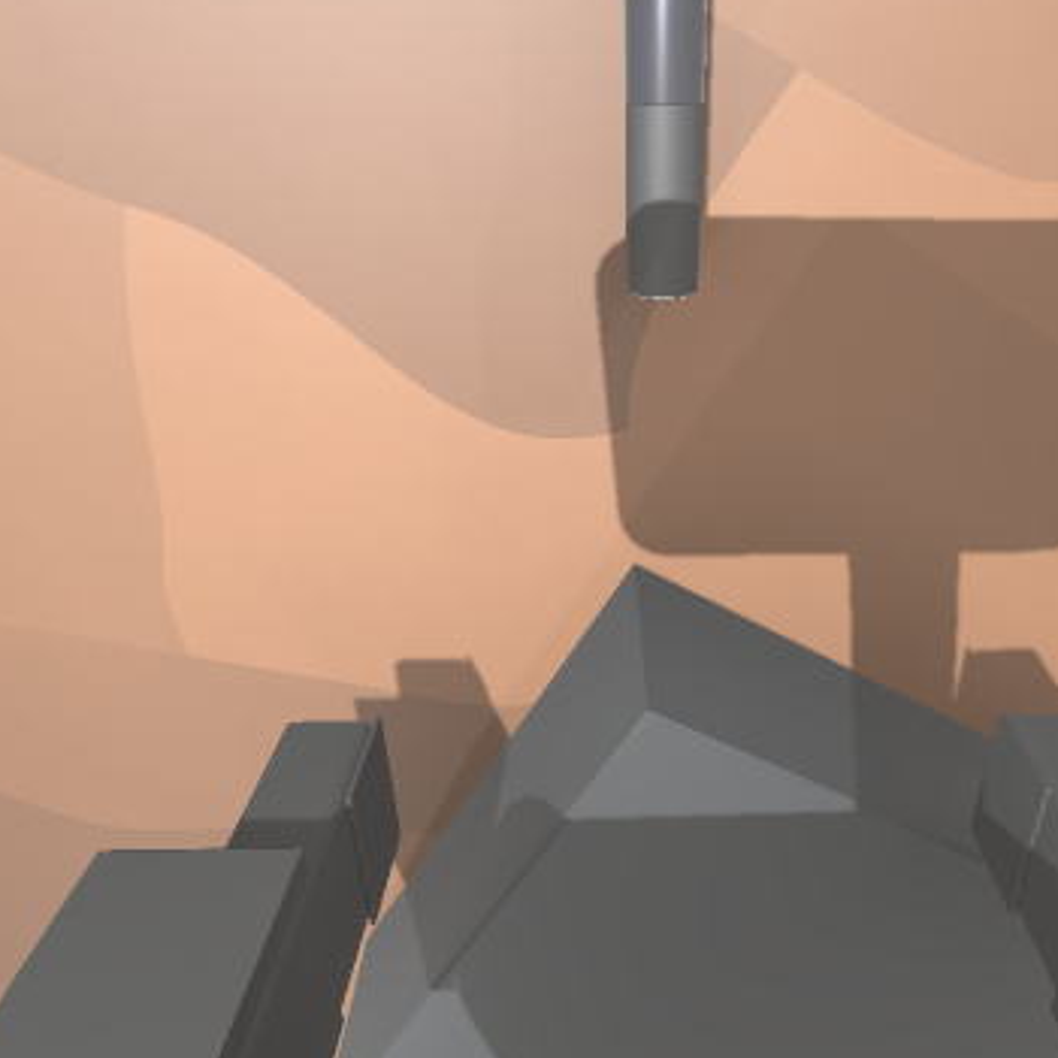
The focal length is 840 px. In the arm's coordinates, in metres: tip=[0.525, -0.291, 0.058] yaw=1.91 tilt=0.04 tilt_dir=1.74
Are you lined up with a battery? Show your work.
Battery: at (663, 110)
Where the gripper would land: (669, 627)
Error right in the picture ≈ -0.004 m
Error up in the picture ≈ 0.089 m
Picture right, in the arm's axes = (cos(yaw), sin(yaw)) = (cos(1.91), sin(1.91)) = (-0.333, 0.943)
Picture up, in the arm's axes = (-sin(yaw), cos(yaw)) = (-0.943, -0.333)
Move = error right × picture right + error up × picture up = -0.004 × (-0.333, 0.943) + 0.089 × (-0.943, -0.333) = (-0.083, -0.033) m
Goal = tip + move = (0.525, -0.291) + (-0.083, -0.033) = (0.442, -0.324) m
Distance to move = √((-0.083)² + (-0.033)²) = 0.089 m
Lined up (within 0.02 m)? 0.089 ≥ 0.02, so no
